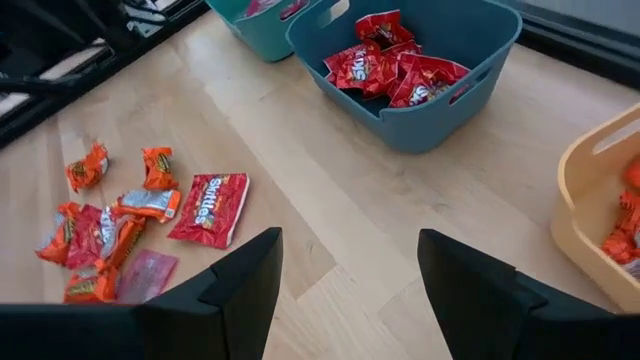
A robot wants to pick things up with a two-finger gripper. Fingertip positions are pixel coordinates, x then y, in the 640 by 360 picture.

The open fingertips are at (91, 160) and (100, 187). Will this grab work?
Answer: Yes

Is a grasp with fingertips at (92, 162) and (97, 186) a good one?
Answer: Yes

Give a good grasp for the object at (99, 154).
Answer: [[68, 185], [119, 156]]

